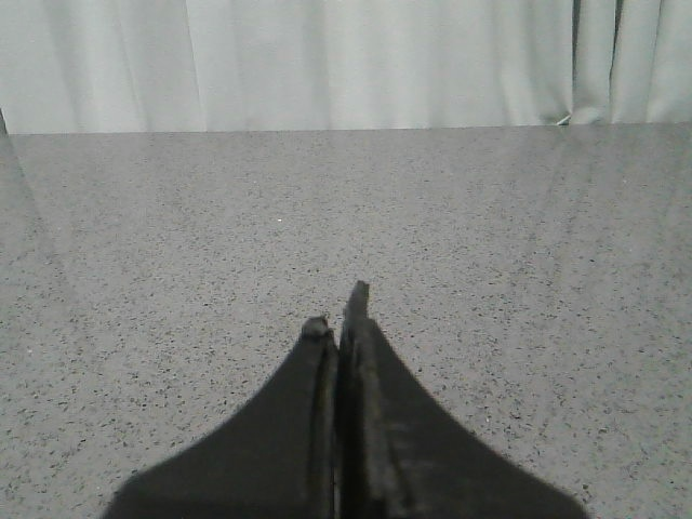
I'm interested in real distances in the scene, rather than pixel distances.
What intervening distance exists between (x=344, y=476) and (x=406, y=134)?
69.2 cm

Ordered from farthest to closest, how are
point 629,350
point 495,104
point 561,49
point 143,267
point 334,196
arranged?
point 495,104 > point 561,49 > point 334,196 > point 143,267 > point 629,350

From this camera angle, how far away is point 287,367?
9.5cm

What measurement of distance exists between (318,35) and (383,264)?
15.57 inches

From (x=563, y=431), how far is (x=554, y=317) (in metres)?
0.107

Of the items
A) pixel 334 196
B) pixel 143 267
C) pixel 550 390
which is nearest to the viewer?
pixel 550 390

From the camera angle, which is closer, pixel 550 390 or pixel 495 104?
pixel 550 390

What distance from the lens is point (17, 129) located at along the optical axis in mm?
792

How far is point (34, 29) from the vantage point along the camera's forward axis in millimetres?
722

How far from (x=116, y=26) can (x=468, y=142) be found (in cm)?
49.7

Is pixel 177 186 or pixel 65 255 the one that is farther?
pixel 177 186

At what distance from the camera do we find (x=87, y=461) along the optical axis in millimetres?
297

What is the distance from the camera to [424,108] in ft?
2.510

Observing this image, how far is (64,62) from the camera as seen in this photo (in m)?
0.743

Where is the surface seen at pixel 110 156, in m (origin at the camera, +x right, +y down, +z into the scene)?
(-0.313, -0.105, 0.708)

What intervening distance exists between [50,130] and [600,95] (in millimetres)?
798

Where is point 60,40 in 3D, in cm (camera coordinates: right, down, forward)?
(-39.1, -26.6, 72.8)

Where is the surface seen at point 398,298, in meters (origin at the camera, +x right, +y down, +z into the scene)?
(0.041, 0.050, 0.419)

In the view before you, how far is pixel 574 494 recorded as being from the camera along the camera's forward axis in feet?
0.893

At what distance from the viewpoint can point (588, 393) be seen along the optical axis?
1.083 feet

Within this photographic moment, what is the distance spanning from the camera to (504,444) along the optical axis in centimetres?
29.9

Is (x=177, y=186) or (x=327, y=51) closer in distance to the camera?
(x=177, y=186)

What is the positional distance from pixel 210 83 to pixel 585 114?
0.534m
